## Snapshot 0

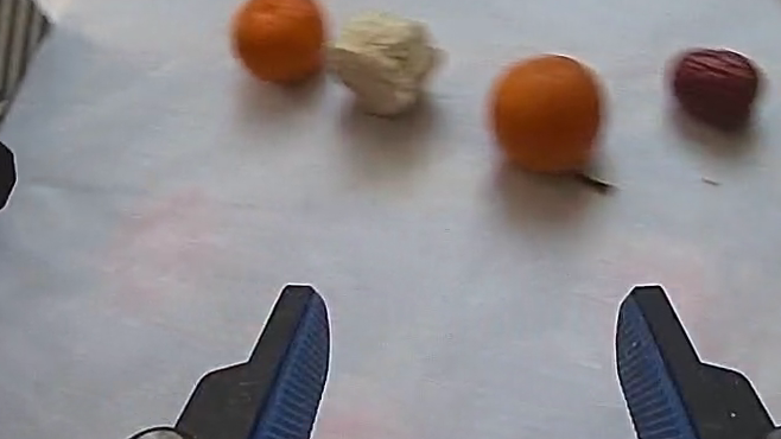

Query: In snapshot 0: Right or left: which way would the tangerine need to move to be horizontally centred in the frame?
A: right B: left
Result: B
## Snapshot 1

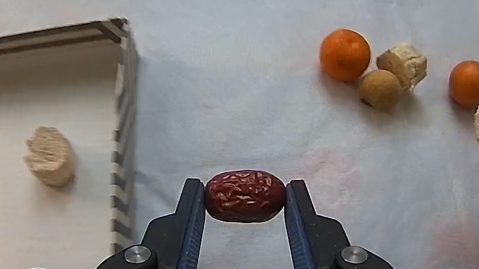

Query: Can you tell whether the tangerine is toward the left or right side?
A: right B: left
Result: A
